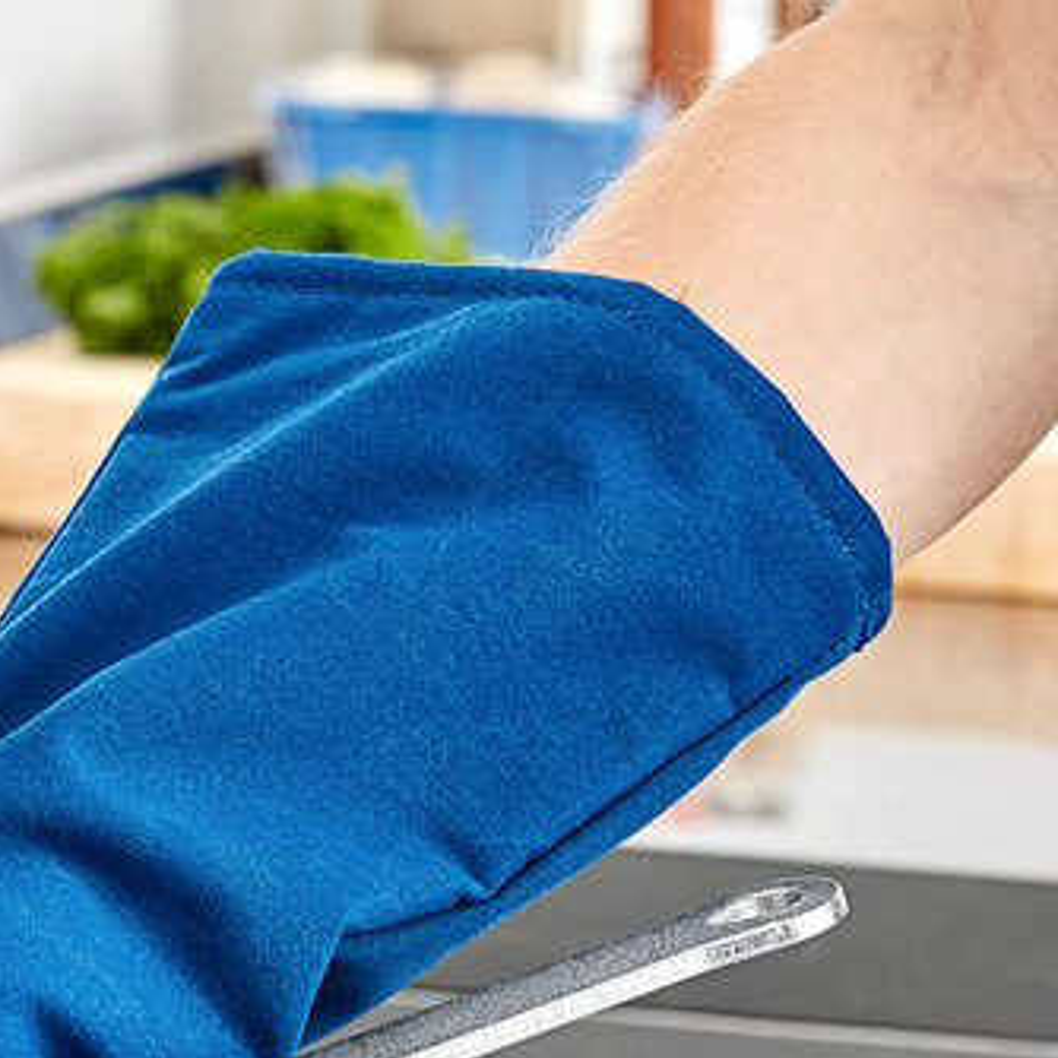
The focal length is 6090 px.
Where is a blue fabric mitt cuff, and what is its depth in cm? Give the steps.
Position in the image: (654, 327)
Edge pixels: (248, 251), (888, 543)
Size in the image = sqrt((888 - 248)**2 + (543 - 251)**2) = 703 px
Actual size ~ 14.7 cm
Distance from the camera = focal length * actual size / size in the image = 6090 * 14.7 / 703 = 127.3 cm
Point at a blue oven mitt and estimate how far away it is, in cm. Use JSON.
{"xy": [235, 796], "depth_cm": 122.6}
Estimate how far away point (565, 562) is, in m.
1.249
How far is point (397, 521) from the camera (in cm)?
126.5
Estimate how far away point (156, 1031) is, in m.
1.211
